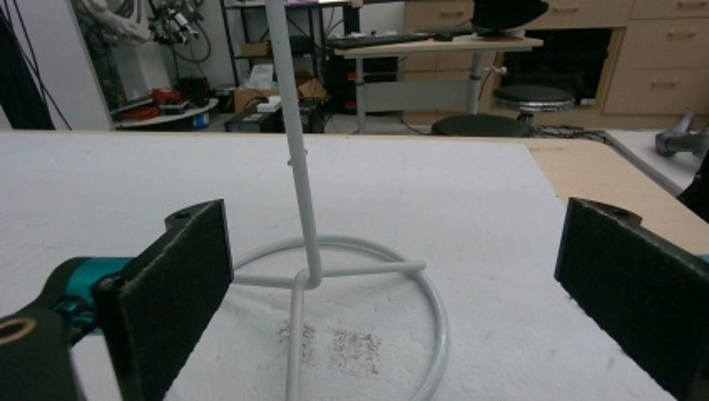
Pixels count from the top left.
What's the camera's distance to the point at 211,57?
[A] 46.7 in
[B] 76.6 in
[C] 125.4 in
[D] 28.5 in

C

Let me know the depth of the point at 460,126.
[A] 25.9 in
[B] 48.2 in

B

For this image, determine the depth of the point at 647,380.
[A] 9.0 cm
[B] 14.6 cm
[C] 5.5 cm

B

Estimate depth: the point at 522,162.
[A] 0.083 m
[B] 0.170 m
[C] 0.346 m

C

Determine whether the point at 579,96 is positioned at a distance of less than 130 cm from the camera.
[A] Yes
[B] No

B

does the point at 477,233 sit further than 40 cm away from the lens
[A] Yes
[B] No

B

